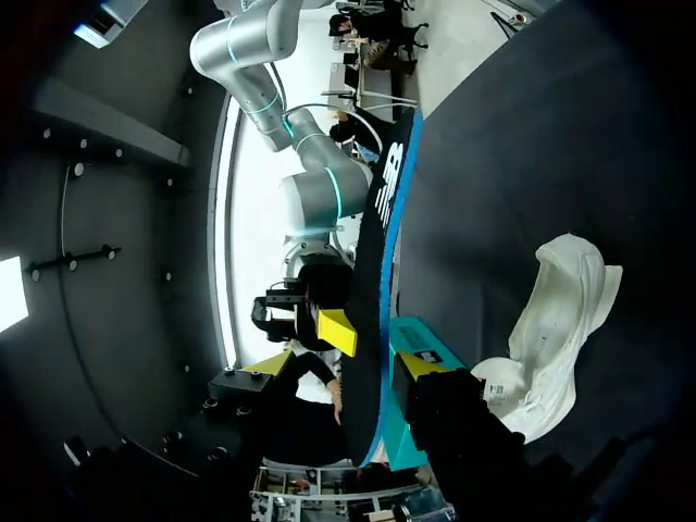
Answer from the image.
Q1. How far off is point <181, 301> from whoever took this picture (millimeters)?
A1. 2714 millimeters

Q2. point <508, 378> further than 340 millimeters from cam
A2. nope

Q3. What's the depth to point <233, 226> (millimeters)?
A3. 3010 millimeters

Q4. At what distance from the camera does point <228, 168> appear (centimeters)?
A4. 270.0 centimeters

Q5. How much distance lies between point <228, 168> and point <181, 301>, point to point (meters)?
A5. 2.048 meters

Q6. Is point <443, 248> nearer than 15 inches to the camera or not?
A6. nope

